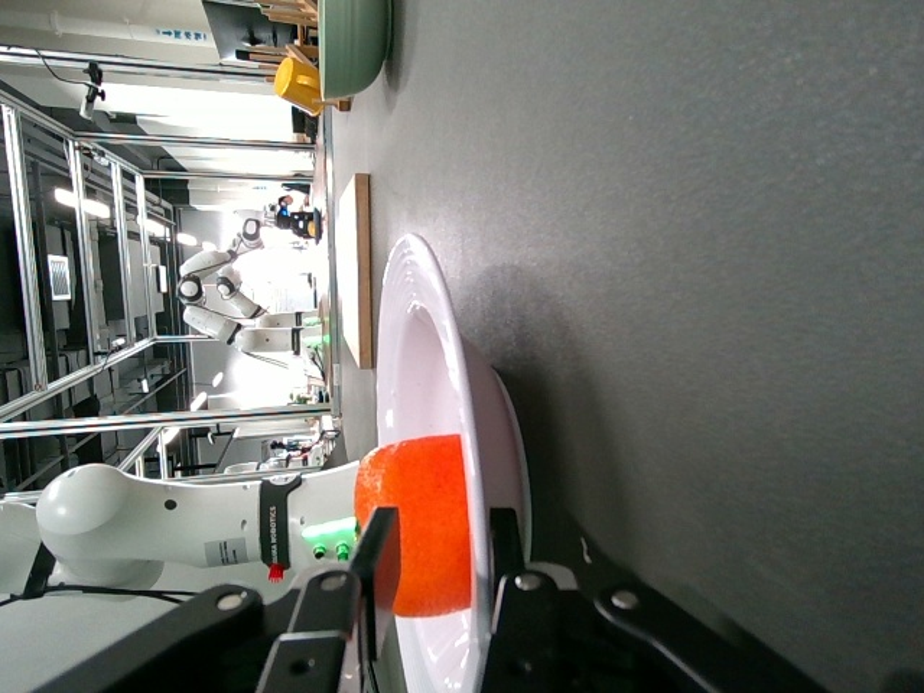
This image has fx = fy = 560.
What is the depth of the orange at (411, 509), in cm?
19.5
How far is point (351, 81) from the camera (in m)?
0.47
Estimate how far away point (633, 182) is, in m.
0.13
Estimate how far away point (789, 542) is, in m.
0.09
